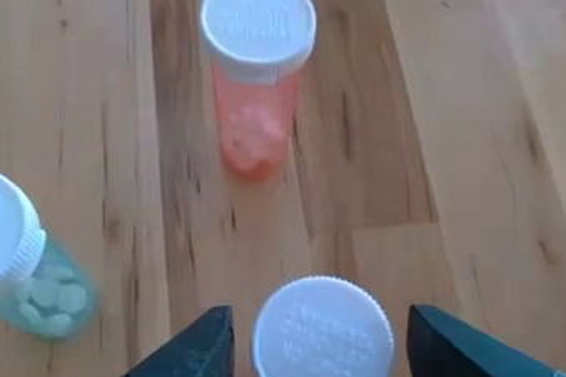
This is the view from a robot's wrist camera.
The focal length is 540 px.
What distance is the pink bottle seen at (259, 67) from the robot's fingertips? 5.9cm
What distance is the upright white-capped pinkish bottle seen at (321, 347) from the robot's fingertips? 1.2cm
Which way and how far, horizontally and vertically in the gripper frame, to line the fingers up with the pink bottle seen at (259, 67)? left: 1.5cm / up: 4.8cm
